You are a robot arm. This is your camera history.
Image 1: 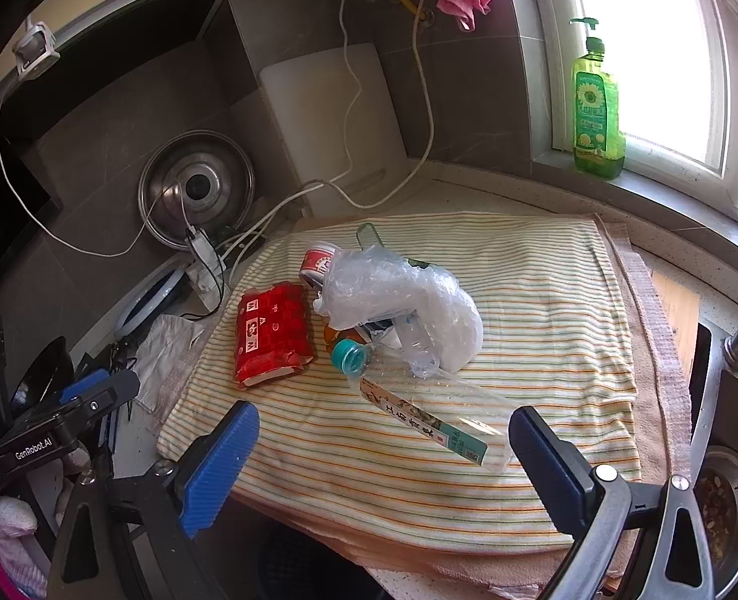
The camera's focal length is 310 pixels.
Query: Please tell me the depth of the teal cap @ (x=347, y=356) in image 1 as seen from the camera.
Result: ~0.297 m
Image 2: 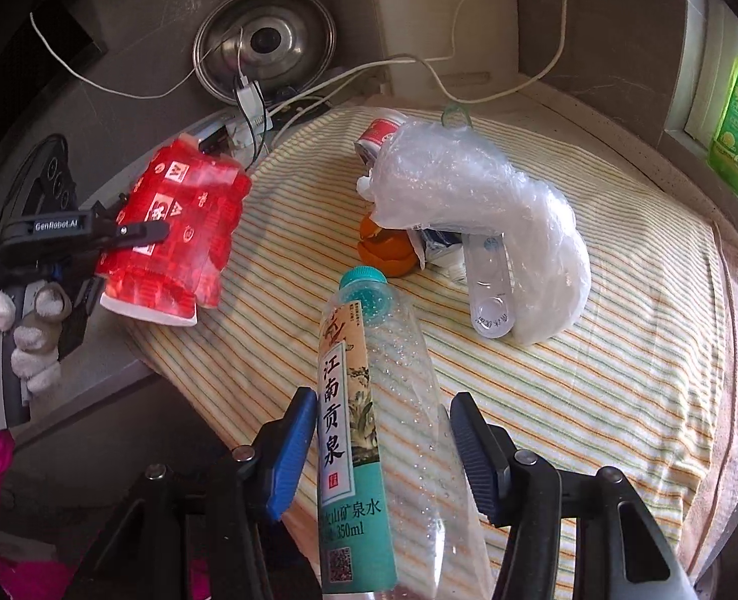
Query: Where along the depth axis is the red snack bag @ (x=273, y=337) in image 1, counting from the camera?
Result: ~0.363 m
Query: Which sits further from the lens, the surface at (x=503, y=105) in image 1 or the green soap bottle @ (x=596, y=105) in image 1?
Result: the surface at (x=503, y=105) in image 1
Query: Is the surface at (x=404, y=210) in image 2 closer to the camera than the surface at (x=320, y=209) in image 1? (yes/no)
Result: yes
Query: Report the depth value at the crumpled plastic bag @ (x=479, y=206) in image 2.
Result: ~0.174 m
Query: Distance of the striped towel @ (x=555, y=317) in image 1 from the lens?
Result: ~0.294 m
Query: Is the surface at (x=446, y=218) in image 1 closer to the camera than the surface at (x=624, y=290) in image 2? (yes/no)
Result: no
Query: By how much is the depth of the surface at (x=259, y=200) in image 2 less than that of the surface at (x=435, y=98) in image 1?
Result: 0.203 m
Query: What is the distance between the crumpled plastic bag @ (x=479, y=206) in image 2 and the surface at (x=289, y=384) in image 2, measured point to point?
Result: ~0.171 m
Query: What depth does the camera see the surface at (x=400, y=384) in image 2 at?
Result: ~0.109 m
